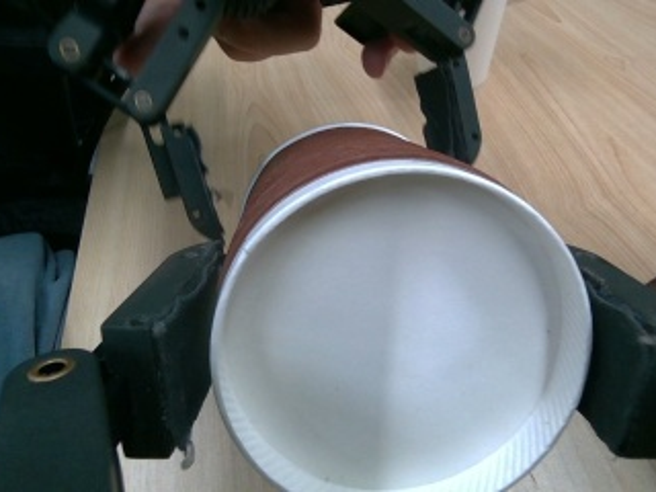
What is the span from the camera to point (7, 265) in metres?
0.265

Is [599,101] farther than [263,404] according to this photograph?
Yes

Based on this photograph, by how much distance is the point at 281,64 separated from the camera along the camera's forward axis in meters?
0.396

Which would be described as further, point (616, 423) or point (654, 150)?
point (654, 150)

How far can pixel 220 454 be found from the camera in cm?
19.7

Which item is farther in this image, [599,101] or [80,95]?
[80,95]

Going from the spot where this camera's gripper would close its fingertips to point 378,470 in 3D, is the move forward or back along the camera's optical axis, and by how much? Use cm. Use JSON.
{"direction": "back", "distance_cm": 3.3}

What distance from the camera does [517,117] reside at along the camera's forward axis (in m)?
0.310

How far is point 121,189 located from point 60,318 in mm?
101

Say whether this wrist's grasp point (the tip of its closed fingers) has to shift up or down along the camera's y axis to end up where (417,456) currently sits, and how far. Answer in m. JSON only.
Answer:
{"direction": "down", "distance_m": 0.031}

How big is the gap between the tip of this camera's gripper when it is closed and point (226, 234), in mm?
180

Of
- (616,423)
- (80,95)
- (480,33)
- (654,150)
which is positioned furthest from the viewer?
(80,95)

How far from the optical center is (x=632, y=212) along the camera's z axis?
0.246 meters

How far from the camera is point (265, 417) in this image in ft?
0.249

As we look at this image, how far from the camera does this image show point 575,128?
0.969ft

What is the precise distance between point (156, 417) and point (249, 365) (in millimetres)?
16

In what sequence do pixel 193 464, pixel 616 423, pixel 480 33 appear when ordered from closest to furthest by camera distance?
pixel 616 423
pixel 193 464
pixel 480 33

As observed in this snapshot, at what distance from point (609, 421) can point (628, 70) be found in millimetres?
351

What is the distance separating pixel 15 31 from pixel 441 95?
26.4 cm

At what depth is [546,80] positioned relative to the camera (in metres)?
0.332

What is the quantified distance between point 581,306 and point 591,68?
34.2 cm

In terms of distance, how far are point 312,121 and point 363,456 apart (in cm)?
29.1

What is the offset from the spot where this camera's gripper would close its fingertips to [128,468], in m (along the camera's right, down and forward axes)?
(-0.100, 0.092, 0.086)

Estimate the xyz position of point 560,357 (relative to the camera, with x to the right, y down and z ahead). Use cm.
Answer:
(4.0, 1.9, 7.5)

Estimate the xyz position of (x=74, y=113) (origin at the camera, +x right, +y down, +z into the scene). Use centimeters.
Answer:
(-20.3, -10.6, 36.2)

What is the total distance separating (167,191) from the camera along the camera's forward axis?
5.55 inches

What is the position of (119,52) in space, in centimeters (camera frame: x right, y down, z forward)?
(-6.5, -6.1, 14.0)
